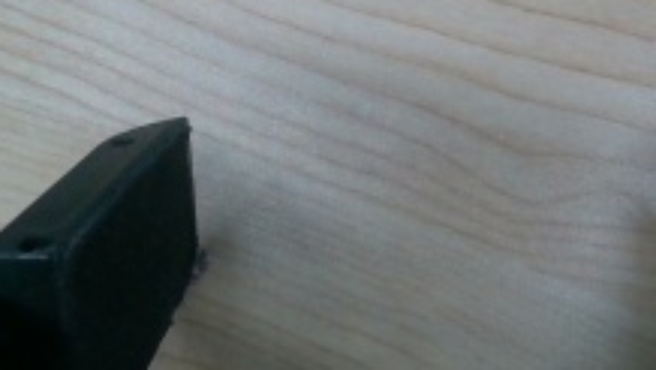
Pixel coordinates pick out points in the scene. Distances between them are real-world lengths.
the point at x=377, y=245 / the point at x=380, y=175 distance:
0.012 metres
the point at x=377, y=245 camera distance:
0.106 metres
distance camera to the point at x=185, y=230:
0.091 metres
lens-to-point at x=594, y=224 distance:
0.104 metres
